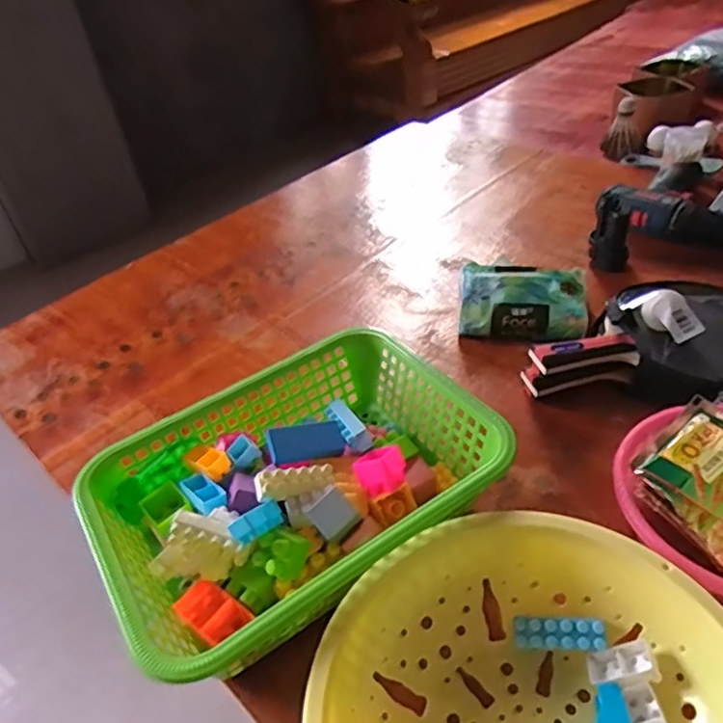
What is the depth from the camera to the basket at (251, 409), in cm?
49.4
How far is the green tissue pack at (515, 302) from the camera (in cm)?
66.7
